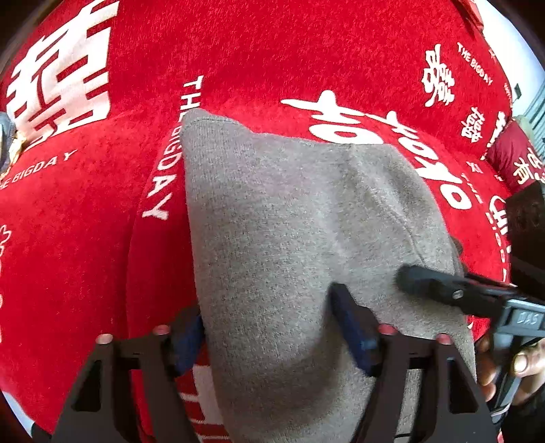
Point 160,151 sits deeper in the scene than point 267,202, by 12.7cm.
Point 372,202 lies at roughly 14.5cm from the camera.
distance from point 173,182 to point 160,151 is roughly 9.2cm
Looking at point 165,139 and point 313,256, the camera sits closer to point 313,256.
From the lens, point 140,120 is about 27.3cm away.
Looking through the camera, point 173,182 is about 20.5cm away.
